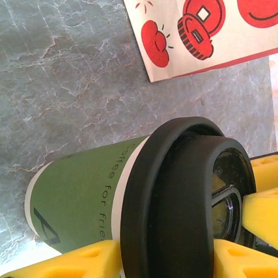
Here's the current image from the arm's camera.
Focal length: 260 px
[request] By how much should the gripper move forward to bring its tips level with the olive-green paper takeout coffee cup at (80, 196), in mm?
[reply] 22 mm
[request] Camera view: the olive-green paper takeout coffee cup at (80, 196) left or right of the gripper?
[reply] left
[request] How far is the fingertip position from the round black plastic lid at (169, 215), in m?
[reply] 0.019 m
